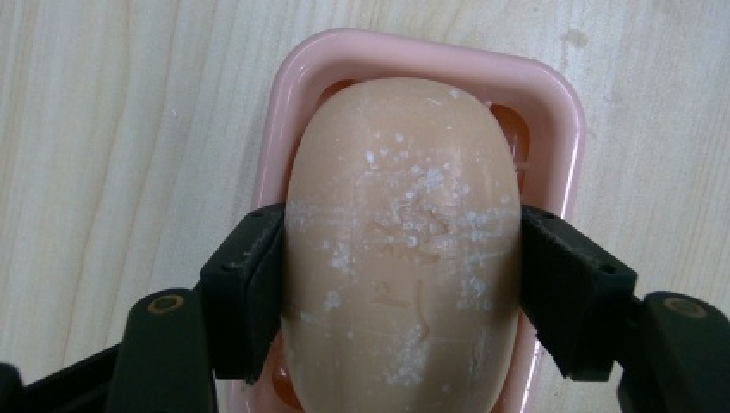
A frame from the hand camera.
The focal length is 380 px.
### Is distance camera to point [195, 317] smaller than 10 centimetres? Format: JSON
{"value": true}

### Is distance camera to the pink soap dish seen at [550, 110] smaller than 6 centimetres? Format: JSON
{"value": false}

### Is distance camera to point [675, 184] smaller than 32 centimetres? Format: JSON
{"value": true}

